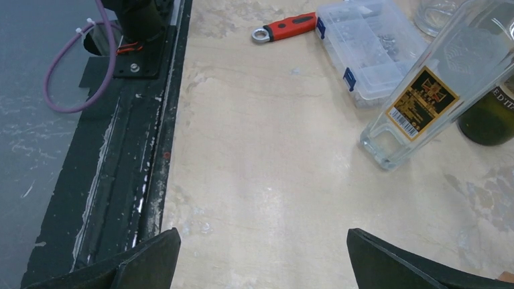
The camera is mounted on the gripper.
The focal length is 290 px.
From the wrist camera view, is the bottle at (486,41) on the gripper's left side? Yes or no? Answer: No.
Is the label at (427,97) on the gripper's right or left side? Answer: Right.
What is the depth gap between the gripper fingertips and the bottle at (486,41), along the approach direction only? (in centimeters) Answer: 14.1 centimeters.
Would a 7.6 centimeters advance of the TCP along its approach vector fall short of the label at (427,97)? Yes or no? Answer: Yes.
